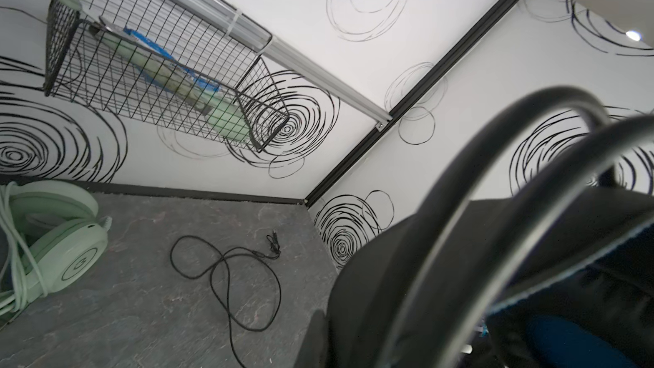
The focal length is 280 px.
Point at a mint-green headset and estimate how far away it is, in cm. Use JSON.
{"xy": [45, 212], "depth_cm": 40.1}
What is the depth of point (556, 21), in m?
0.710
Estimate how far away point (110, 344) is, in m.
0.421
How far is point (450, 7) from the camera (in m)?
0.702
